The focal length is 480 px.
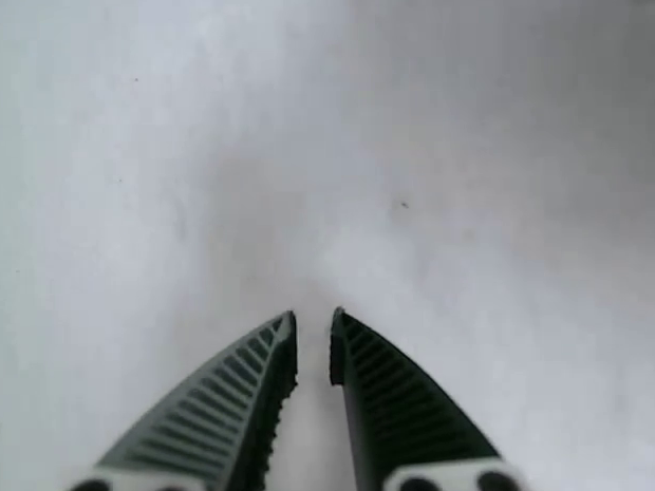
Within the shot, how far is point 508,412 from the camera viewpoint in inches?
4.68

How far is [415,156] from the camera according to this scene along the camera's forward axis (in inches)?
5.28

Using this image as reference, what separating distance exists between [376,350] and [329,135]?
6.9 cm

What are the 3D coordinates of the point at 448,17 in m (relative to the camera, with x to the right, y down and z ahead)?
(0.033, -0.063, 0.133)

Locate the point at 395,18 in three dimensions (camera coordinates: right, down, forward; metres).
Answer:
(0.020, -0.066, 0.139)

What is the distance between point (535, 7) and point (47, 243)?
198 mm

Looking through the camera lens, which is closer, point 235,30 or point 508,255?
point 508,255

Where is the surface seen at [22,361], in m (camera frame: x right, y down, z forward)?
(-0.131, 0.050, 0.204)

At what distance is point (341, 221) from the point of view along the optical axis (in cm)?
14.3

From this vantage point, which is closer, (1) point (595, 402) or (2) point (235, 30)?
(1) point (595, 402)

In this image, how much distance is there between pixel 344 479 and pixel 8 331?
6.51 inches

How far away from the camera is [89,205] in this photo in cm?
19.2

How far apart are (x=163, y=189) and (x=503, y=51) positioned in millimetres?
121

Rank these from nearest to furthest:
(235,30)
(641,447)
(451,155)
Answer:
(641,447) < (451,155) < (235,30)

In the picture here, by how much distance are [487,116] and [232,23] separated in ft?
0.312

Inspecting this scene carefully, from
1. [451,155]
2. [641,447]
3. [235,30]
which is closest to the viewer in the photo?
[641,447]

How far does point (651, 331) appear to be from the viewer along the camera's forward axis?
0.107 metres

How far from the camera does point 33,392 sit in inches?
7.86

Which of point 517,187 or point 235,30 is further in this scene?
point 235,30

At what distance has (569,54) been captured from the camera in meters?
0.118

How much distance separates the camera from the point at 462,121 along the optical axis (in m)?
0.129

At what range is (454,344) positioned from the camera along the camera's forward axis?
0.126m

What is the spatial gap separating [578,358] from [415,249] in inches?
1.85
